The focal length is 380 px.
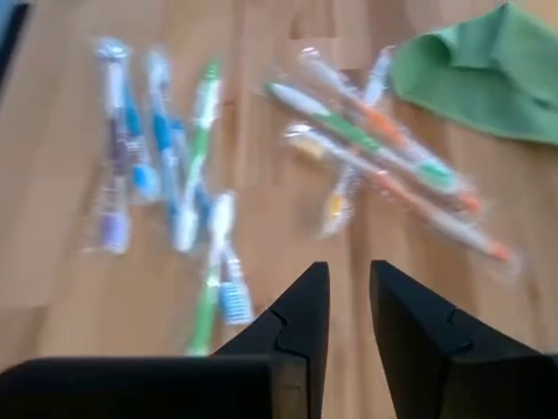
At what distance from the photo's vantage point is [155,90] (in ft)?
1.119

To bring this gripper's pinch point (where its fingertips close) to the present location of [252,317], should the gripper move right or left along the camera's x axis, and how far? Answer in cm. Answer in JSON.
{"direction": "left", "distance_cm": 3.9}

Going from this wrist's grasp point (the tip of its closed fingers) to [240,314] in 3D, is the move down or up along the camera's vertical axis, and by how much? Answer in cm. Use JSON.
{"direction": "down", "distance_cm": 5.2}

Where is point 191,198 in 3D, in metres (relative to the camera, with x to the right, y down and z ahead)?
(-0.065, -0.008, 0.293)

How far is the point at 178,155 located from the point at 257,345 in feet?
0.895

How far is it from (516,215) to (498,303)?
0.224ft

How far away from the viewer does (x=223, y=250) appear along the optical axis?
0.914ft

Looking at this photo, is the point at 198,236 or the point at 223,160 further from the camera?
the point at 223,160

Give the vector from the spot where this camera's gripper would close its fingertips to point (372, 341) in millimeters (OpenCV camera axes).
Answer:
(41, 70, 140)

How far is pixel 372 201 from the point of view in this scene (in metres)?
0.284

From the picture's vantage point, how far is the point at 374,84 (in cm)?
32.3

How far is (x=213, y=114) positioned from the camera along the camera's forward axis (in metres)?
0.333

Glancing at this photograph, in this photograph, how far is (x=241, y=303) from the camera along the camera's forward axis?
25.8 centimetres

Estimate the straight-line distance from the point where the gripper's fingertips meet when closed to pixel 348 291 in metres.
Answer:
0.162

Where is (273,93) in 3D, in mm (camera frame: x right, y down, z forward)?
(-4, -102, 334)

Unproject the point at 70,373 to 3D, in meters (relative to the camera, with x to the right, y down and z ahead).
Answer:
(-0.019, 0.015, 0.037)

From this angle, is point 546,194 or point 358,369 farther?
point 546,194

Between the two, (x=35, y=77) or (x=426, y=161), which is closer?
(x=426, y=161)

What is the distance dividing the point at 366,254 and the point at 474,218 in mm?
86

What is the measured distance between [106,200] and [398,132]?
240mm

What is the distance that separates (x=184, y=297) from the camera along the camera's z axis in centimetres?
27.7

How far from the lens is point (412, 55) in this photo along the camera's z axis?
325 millimetres

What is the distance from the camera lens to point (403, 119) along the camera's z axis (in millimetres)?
307

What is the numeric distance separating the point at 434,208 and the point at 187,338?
0.199m

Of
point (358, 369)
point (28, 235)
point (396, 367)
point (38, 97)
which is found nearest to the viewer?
point (396, 367)

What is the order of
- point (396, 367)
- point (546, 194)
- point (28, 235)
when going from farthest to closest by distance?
1. point (28, 235)
2. point (546, 194)
3. point (396, 367)
